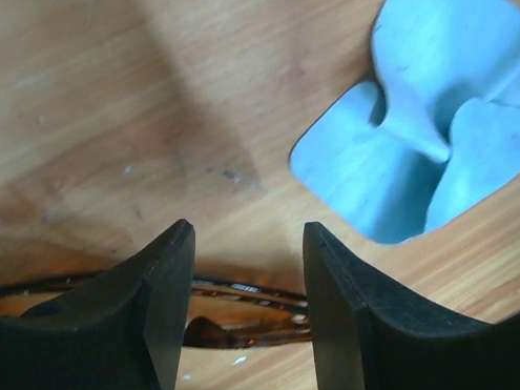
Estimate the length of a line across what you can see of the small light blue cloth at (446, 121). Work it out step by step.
Actual size ≈ 10.8 cm
Edge pixels: (374, 239), (517, 6)
Size in the image = sqrt((517 - 374)^2 + (239 - 6)^2) = 273 px
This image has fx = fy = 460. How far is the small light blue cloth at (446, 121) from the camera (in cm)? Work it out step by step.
Depth = focal length * actual size / size in the image = 460 * 10.8 / 273 = 18.2 cm
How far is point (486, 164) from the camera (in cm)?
19.3
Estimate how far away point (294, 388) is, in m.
0.247
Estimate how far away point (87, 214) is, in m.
0.153
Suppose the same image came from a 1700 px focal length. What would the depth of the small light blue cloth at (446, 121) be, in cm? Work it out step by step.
Depth = focal length * actual size / size in the image = 1700 * 10.8 / 273 = 67.3 cm
